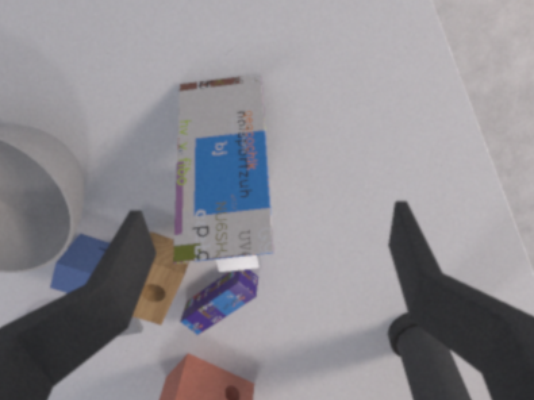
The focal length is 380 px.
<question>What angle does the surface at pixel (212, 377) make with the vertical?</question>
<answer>0 degrees</answer>
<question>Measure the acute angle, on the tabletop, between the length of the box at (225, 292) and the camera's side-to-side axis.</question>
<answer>42 degrees</answer>
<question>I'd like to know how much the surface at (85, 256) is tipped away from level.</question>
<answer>90 degrees</answer>
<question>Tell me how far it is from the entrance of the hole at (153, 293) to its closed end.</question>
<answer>16 mm</answer>
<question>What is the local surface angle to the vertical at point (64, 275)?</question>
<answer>90 degrees</answer>
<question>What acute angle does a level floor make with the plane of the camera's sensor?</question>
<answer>31 degrees</answer>
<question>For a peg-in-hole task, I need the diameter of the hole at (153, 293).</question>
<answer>30 mm</answer>
